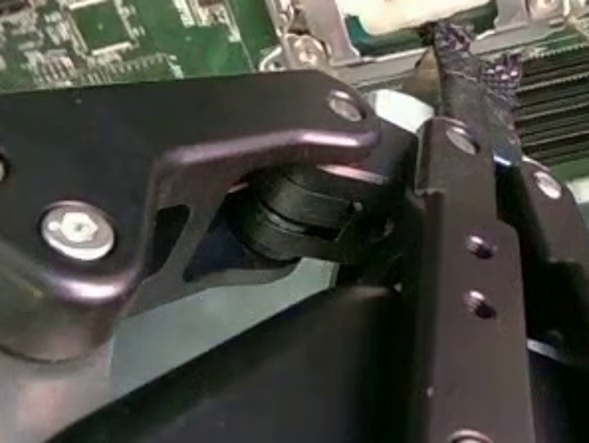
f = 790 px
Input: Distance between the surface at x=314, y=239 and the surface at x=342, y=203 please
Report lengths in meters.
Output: ~0.006 meters
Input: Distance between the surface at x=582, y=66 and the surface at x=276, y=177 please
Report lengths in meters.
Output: ~0.148 meters
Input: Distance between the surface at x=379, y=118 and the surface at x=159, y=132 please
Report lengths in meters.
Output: ~0.043 meters
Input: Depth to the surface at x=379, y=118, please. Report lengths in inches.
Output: ~4.8 inches
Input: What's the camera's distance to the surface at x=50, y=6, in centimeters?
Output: ~23.3 centimeters
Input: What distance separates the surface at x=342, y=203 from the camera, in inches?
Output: ~4.3 inches
